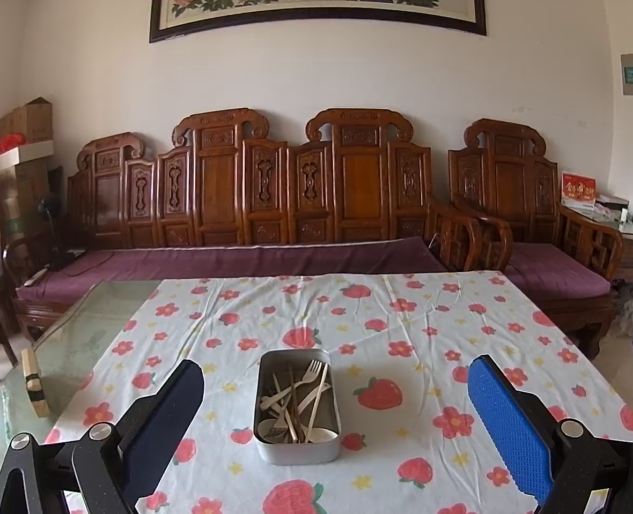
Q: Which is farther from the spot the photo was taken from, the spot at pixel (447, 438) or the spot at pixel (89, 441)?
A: the spot at pixel (447, 438)
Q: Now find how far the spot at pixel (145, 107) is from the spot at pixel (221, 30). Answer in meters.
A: 0.59 meters
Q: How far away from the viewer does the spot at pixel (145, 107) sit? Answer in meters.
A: 1.53 meters
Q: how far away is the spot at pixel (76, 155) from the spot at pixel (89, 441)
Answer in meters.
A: 2.24 meters
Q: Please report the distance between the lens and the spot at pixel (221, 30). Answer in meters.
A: 1.38 meters
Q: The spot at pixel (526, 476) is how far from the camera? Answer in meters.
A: 0.06 meters
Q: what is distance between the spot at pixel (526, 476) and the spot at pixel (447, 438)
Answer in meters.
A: 0.45 meters
